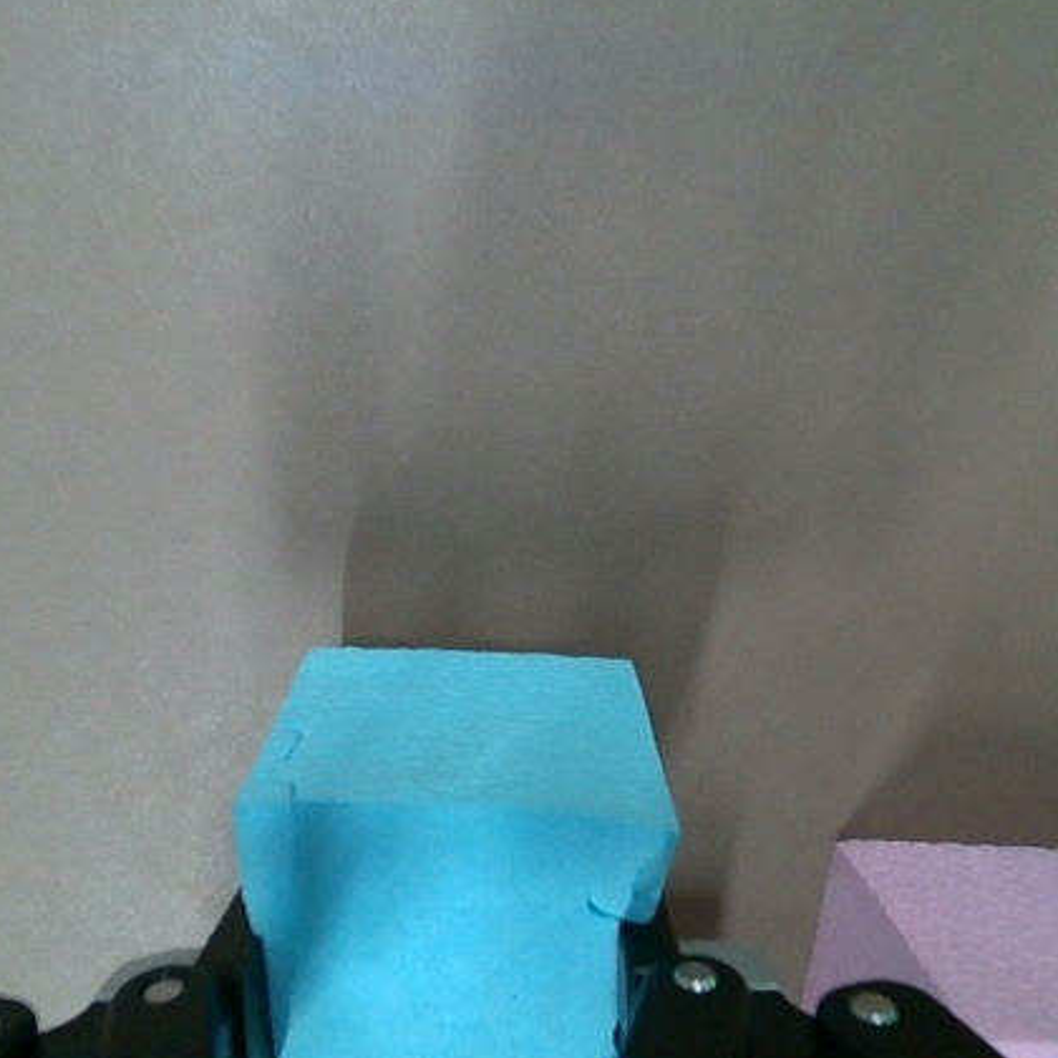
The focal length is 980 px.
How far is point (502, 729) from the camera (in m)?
0.147
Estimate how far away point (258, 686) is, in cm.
19.5
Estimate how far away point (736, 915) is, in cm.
21.4
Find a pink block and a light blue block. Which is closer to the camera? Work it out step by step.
Pink block: pixel (1049, 958), depth ≈ 17.8 cm
Light blue block: pixel (459, 819), depth ≈ 12.3 cm
Compare the depths: 12.3 < 17.8
Closer: light blue block
